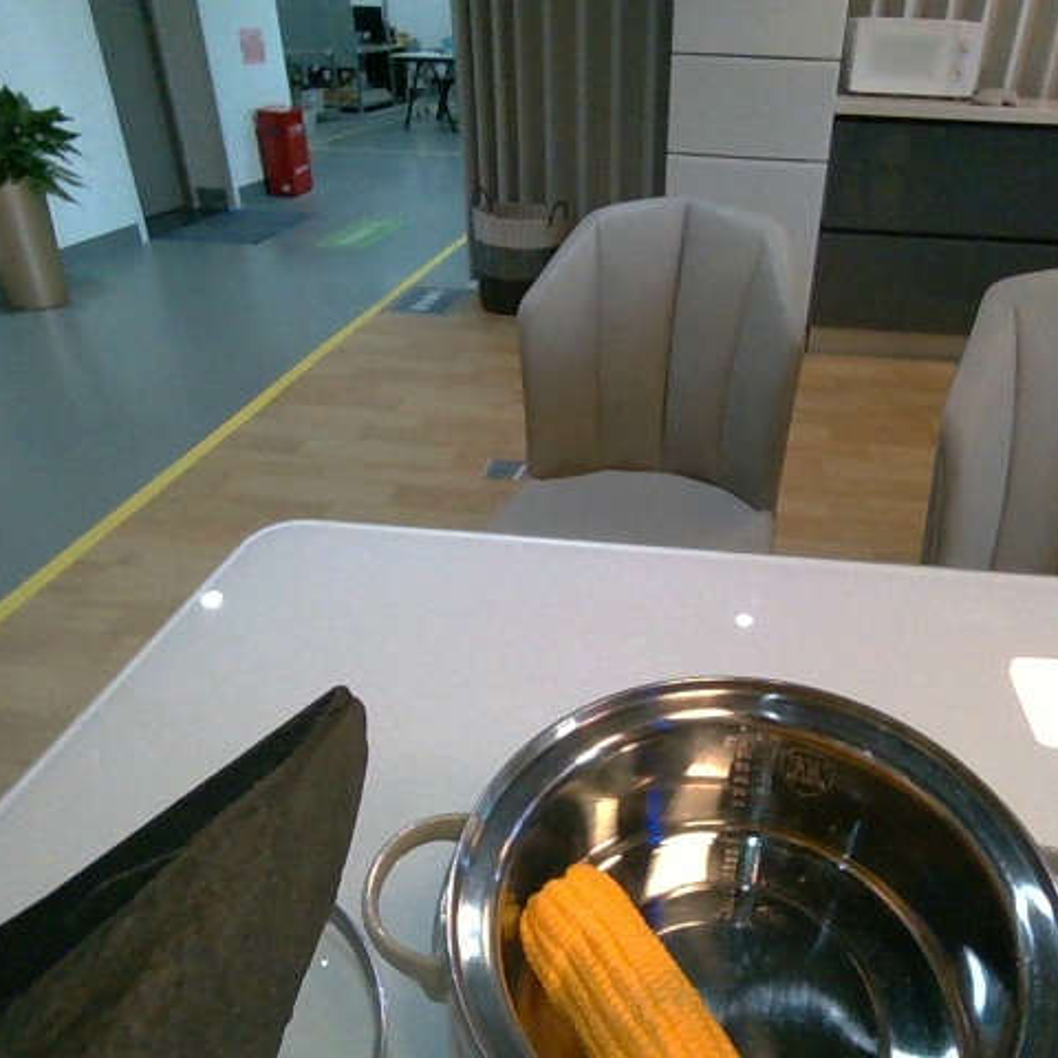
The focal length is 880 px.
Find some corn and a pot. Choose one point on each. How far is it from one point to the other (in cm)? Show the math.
Corn: pixel (613, 973), depth ~ 33.7 cm
Pot: pixel (1043, 915), depth ~ 34.0 cm
Gap across the image ~ 16.8 cm
Depth gap = 34.0 - 33.7 = 0.3 cm
Straight-line distance = sqrt(gap across the image**2 + depth gap**2) = sqrt(16.8**2 + 0.3**2) = 16.8 cm
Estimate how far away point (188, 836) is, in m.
0.073
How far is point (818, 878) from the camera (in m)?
0.432
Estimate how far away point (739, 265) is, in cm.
143.1
